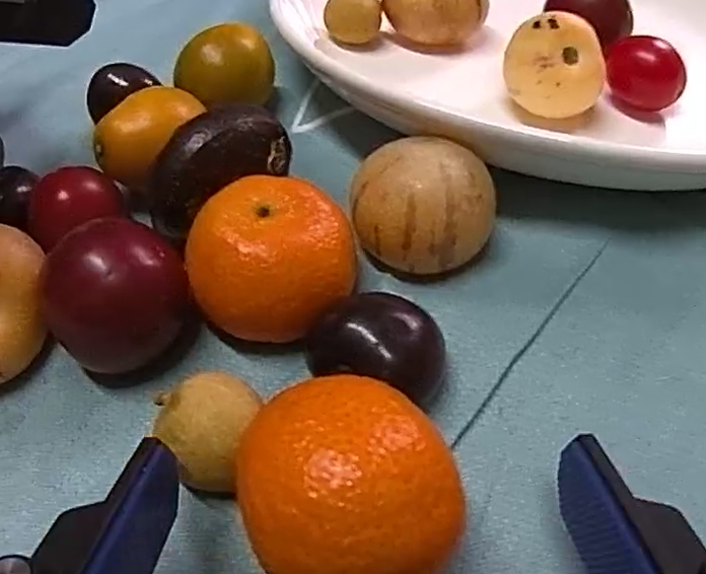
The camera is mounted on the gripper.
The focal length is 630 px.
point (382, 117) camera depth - 7.7 in
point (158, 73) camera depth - 10.2 in
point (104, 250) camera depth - 5.7 in
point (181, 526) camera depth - 5.2 in
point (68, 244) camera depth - 5.8 in
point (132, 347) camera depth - 5.8 in
